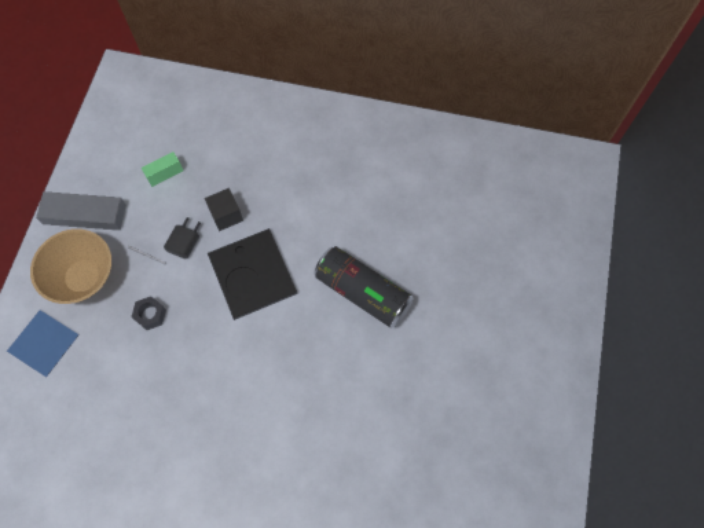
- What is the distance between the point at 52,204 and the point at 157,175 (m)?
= 0.153
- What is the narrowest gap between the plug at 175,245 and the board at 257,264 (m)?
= 0.022
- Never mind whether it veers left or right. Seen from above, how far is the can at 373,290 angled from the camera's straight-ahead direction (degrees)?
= 54
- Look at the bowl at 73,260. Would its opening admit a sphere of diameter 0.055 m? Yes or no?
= Yes
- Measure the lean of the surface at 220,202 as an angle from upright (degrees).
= 90
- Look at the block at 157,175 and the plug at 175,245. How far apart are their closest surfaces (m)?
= 0.077
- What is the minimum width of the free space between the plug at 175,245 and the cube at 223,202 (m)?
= 0.018
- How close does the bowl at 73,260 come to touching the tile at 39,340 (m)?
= 0.036
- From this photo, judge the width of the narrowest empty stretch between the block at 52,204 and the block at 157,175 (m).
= 0.046
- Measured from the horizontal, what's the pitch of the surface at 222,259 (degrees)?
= 0
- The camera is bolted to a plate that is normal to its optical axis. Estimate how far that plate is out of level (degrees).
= 22
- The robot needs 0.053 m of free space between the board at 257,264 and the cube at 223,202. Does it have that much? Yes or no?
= No
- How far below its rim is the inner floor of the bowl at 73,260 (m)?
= 0.041
